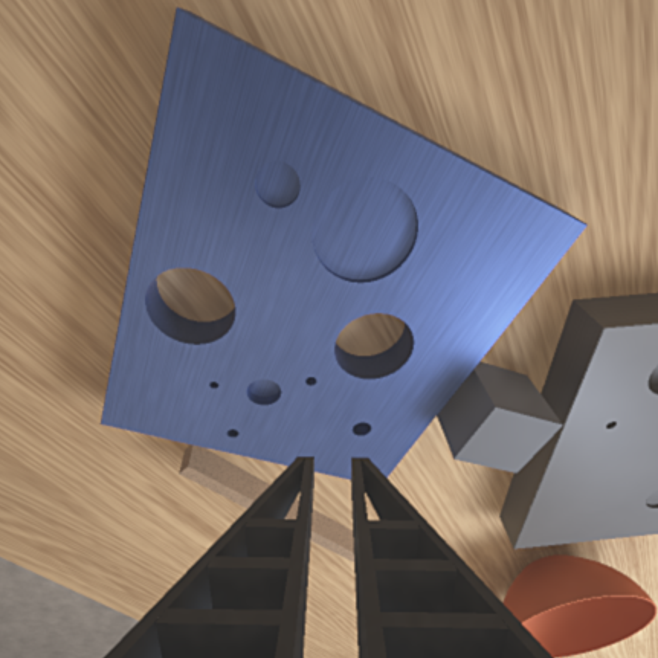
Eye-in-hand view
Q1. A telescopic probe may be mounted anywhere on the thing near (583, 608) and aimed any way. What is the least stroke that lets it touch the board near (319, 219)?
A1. 17.7 cm.

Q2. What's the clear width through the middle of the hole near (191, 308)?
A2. 3.7 cm.

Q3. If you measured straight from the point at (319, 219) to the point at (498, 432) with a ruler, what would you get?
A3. 13.3 cm.

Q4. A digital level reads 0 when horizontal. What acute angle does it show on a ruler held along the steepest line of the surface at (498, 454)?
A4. 0°.

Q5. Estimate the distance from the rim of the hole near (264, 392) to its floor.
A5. 0.6 cm.

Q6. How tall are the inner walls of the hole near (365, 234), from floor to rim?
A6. 0.3 cm.

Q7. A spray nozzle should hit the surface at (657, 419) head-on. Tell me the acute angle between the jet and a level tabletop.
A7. 90°.

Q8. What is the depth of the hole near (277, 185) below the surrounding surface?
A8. 0.3 cm.

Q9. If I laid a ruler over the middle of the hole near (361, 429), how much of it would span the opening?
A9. 1.1 cm.

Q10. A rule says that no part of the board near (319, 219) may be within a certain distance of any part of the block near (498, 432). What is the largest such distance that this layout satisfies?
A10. 0.7 cm.

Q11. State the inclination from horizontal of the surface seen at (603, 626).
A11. 73°.

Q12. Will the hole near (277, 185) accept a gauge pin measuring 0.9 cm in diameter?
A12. Yes.

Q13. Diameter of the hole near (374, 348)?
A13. 3.7 cm.

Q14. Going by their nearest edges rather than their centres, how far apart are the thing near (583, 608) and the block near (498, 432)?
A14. 16.0 cm.

